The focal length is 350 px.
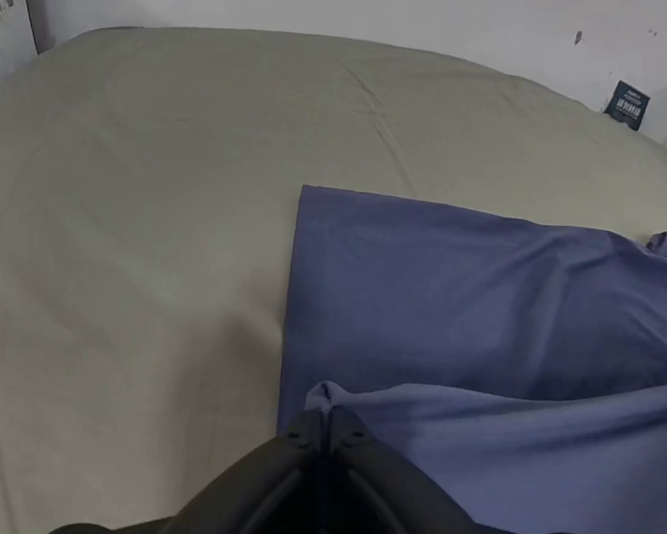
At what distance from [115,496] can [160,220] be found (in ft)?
0.700

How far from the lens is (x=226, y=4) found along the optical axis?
71.6cm

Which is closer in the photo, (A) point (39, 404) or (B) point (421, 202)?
(A) point (39, 404)

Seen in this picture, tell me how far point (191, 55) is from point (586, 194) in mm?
696

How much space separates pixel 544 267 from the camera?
29.5 cm

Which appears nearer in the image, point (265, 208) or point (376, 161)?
point (265, 208)

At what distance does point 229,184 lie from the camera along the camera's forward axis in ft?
1.010

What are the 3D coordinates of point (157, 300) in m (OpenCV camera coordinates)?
(-0.124, 0.023, 0.224)

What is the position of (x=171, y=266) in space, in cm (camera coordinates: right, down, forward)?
(-12.2, -0.1, 24.4)

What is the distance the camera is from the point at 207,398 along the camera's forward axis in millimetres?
190

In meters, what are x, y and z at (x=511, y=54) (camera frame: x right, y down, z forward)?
(0.498, -0.594, 0.773)

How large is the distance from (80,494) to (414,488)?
0.197 meters

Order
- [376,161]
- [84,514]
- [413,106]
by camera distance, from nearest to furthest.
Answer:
[84,514], [376,161], [413,106]

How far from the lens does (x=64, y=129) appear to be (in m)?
0.346

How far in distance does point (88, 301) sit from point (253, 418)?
0.151 metres

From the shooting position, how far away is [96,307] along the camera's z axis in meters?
0.213

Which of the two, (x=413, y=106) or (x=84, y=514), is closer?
(x=84, y=514)

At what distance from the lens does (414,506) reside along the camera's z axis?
0.062 metres

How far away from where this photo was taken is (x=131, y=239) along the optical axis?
25.3cm

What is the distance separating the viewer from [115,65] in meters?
0.492

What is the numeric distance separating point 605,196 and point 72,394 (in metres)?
0.663

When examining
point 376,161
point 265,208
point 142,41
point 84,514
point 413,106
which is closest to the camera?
point 84,514

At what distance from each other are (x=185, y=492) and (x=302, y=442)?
122 millimetres
